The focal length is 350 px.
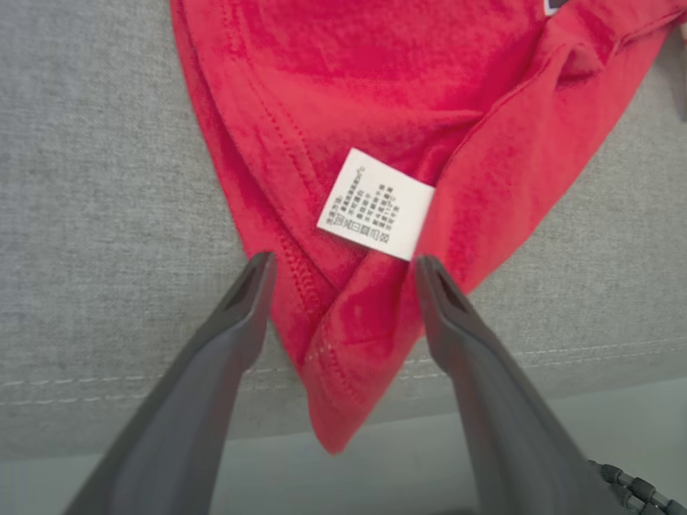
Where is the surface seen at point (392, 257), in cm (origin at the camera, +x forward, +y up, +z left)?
(11.0, 0.0, -1.5)

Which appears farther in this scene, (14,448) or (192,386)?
(14,448)

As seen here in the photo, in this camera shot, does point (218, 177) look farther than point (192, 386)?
Yes

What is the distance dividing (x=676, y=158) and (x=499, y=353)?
190 mm

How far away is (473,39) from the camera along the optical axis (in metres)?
0.128

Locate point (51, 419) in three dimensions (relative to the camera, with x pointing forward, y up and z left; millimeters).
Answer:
(102, -50, 89)

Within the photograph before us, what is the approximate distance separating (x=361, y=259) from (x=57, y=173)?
0.093 meters

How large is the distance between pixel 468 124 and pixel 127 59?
0.363 ft

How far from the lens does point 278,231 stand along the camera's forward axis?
111 mm

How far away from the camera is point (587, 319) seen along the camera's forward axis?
0.160 meters

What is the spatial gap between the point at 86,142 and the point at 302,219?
67mm

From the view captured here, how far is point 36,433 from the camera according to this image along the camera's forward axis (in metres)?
0.102

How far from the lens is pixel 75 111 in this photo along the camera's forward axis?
0.317ft

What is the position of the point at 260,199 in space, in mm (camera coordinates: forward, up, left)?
(109, 19, 26)

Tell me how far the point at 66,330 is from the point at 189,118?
0.073 m

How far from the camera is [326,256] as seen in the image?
112 millimetres

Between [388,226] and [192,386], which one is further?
[388,226]

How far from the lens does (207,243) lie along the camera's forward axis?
10.8 cm

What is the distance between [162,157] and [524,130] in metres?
0.116

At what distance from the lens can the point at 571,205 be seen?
6.00 inches

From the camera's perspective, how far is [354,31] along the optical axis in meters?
0.115
